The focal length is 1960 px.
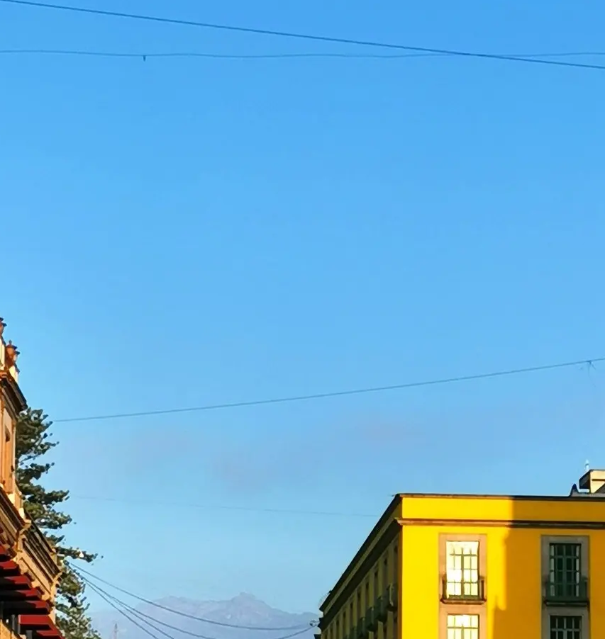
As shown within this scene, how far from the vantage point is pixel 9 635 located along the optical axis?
6269 centimetres

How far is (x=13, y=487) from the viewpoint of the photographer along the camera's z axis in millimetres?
73715

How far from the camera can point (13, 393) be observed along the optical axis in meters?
73.8

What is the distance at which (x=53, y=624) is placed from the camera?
6913 cm

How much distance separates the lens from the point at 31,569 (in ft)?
240
